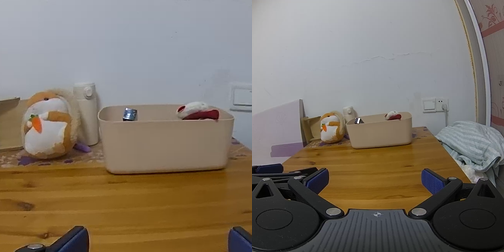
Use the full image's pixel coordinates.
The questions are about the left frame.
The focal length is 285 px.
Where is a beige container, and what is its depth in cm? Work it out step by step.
Location: (166, 146)
Edges: (101, 140), (232, 135)
Size in pixels = √((232 − 101)² + (140 − 135)²) = 131 px
True size ≈ 27.5 cm
Distance = focal length × true size ÷ size in pixels = 285 × 27.5 ÷ 131 = 59.8 cm
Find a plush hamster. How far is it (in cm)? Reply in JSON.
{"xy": [47, 129], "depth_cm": 64.0}
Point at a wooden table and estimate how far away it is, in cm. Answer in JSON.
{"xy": [145, 211], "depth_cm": 46.4}
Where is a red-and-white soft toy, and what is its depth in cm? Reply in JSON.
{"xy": [198, 112], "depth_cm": 59.1}
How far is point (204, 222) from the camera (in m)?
0.431
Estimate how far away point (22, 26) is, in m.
0.701
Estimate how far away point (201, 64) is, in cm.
82.6
